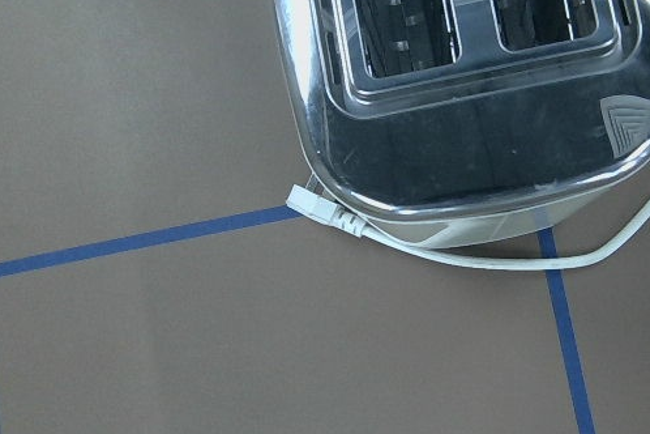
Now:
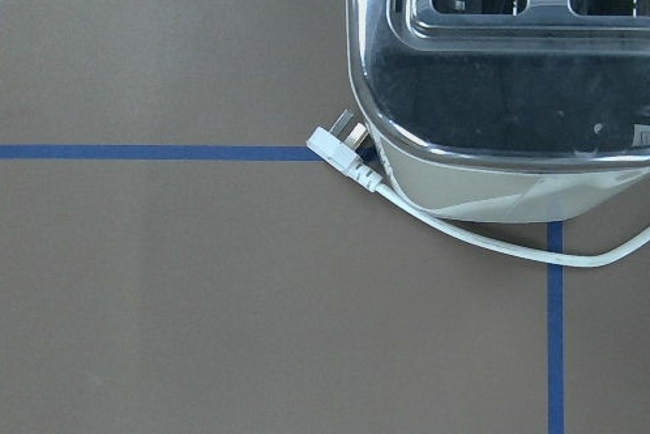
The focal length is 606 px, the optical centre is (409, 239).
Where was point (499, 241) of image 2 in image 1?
[492, 258]
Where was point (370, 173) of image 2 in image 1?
[353, 219]
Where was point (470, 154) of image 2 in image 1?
[435, 208]
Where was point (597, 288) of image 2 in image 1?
[598, 284]
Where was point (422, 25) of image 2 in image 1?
[362, 93]
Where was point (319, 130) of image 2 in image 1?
[295, 187]
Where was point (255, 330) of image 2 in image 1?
[274, 393]
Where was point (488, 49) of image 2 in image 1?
[431, 103]
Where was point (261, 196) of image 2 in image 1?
[254, 262]
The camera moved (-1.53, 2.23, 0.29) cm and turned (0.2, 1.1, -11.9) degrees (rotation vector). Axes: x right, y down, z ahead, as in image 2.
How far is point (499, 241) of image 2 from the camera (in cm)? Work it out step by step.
Same point in image 1: (492, 258)
Lens distortion: small
With the camera's turn undone = (492, 258) rotated by (-0.2, -1.1, 11.9) degrees = (474, 276)
Parallax in y = 276 − 241 = 35 px
Pixels from centre = 276 − 239 = 37 px
Depth = (focal length × move down − pixels from centre × move ahead) ÷ parallax = (606 × 2.23 − 37 × 0.29) ÷ 35 = (1351.38 − 10.73) ÷ 35 = 1340.65 ÷ 35 = 38.3 cm
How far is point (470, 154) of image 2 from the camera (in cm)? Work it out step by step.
Same point in image 1: (435, 208)
Lens distortion: small
With the camera's turn undone = (435, 208) rotated by (-0.2, -1.1, 11.9) degrees = (429, 215)
Parallax in y = 215 − 154 = 61 px
Pixels from centre = 215 − 239 = -24 px
Depth = (focal length × move down − pixels from centre × move ahead) ÷ parallax = (606 × 2.23 − (-24) × 0.29) ÷ 61 = (1351.38 − (-6.96)) ÷ 61 = 1358.34 ÷ 61 = 22.3 cm
